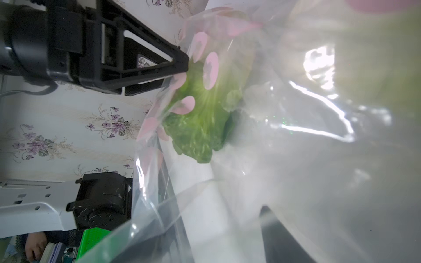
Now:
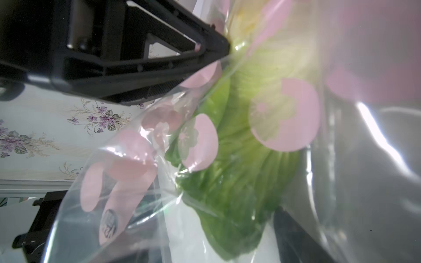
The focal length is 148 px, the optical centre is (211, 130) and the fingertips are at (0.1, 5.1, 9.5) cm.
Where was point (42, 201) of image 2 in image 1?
[82, 180]
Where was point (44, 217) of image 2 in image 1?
[84, 191]
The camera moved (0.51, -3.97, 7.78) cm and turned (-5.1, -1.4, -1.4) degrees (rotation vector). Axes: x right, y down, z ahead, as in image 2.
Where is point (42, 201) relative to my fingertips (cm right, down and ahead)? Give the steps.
Match in image 1: (82, 180)
Lens distortion: small
Corrected for the turn = (82, 180) rotated by (5.1, 1.4, 1.4) degrees = (90, 162)
Shift in x = 90 - 42 = 48 px
Pixels from centre = 90 - 211 = -121 px
Depth = (focal length · move right - pixels from centre · move ahead) / shift = (148 · 0.51 - (-121) · 7.78) / 48 = (75.48 - (-941.38)) / 48 = 1016.86 / 48 = 21.2 cm
Right of the camera ≈ -24.3 cm
Down from the camera ≈ 9.5 cm
Offset = (right, down, depth) - fingertips = (-24.3, 9.5, 21.2) - (0.1, 5.1, 9.5) = (-24.4, 4.4, 11.7) cm
Between the fingers? no
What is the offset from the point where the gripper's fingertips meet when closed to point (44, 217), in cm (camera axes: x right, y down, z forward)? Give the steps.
Match in image 1: (84, 191)
Lens distortion: small
Corrected for the turn = (84, 191) rotated by (5.1, 1.4, 1.4) degrees = (93, 172)
Shift in x = 93 - 44 = 49 px
Pixels from centre = 93 - 211 = -118 px
Depth = (focal length · move right - pixels from centre · move ahead) / shift = (148 · 0.51 - (-118) · 7.78) / 49 = (75.48 - (-918.04)) / 49 = 993.52 / 49 = 20.3 cm
Right of the camera ≈ -23.1 cm
Down from the camera ≈ 11.2 cm
Offset = (right, down, depth) - fingertips = (-23.1, 11.2, 20.3) - (0.1, 5.1, 9.5) = (-23.2, 6.1, 10.8) cm
Between the fingers? no
